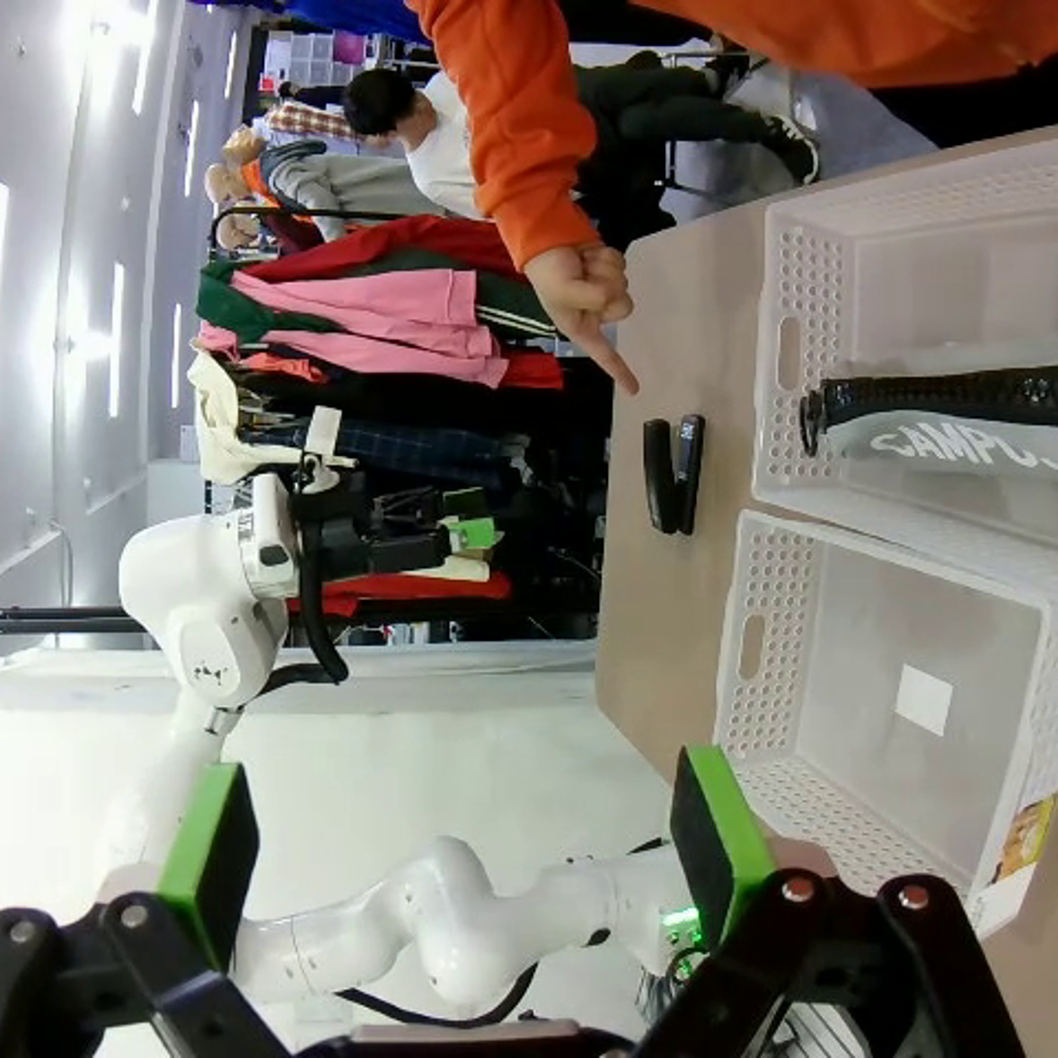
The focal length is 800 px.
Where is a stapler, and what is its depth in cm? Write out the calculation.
Pixel: (675, 477)
Edges: (644, 471), (699, 476)
Size in pixels = √((699 − 644)² + (476 − 471)²) = 55 px
Actual size ≈ 5.5 cm
Depth = focal length × actual size ÷ size in pixels = 800 × 5.5 ÷ 55 = 80.0 cm
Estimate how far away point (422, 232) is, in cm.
181.3
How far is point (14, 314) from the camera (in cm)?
313.1
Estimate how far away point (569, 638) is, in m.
2.817
